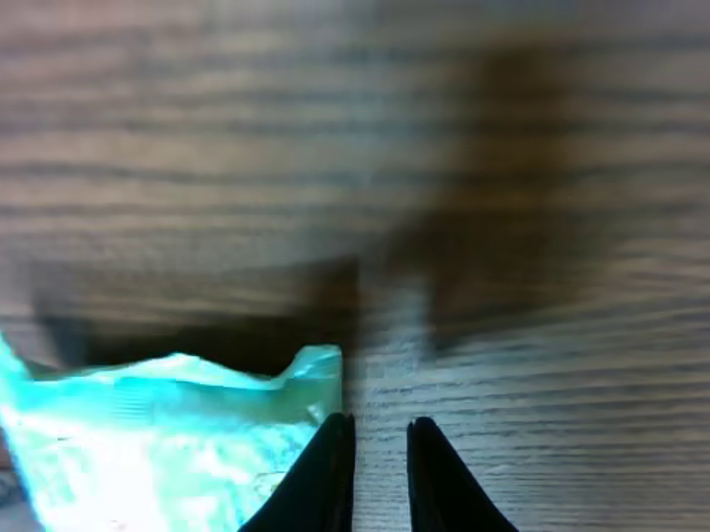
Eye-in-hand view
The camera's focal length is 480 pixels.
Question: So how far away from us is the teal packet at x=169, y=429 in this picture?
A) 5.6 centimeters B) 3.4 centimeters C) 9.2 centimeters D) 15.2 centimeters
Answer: C

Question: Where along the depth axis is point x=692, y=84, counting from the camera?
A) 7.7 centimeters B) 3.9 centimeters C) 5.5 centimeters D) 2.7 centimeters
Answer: A

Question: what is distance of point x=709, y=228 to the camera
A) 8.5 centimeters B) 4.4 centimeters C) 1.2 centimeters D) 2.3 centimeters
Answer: A

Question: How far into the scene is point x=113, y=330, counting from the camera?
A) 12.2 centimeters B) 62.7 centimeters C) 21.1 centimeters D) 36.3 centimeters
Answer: A

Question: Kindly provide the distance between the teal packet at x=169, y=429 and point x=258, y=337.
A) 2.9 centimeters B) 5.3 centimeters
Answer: A

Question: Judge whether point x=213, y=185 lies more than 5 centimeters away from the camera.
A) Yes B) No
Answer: A

